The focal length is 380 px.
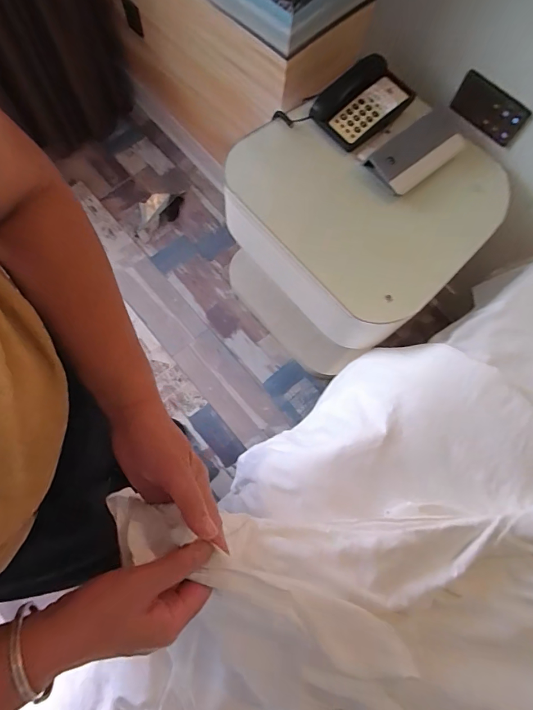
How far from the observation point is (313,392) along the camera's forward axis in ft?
4.357

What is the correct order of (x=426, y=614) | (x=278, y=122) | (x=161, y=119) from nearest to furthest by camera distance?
1. (x=426, y=614)
2. (x=278, y=122)
3. (x=161, y=119)

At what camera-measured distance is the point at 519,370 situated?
821 mm

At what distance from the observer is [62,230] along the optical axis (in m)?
0.299

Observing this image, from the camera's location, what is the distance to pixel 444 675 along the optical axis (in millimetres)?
604

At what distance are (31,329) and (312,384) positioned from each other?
1111mm

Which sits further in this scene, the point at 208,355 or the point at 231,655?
the point at 208,355

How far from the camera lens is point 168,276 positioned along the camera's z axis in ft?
4.741

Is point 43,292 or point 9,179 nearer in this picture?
point 9,179

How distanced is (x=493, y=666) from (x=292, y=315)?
3.197 ft

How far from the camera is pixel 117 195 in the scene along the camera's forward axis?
1.564 m

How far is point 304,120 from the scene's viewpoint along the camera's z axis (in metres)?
0.942

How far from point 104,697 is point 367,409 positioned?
0.679 meters

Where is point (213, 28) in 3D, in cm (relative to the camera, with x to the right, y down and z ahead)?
(-14.9, -89.5, 104.4)

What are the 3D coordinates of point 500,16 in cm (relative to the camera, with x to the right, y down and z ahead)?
(58.5, -85.2, 100.8)

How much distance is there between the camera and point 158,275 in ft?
4.724

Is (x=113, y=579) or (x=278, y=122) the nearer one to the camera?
(x=113, y=579)

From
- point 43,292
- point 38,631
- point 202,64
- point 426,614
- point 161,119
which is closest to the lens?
point 38,631

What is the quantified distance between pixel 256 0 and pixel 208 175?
755 mm

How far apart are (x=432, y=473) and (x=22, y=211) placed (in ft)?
2.401

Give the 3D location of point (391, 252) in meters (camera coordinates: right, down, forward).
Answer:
(0.277, -0.228, 0.871)

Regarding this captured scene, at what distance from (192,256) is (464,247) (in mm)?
958

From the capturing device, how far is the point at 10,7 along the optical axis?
106.1 centimetres
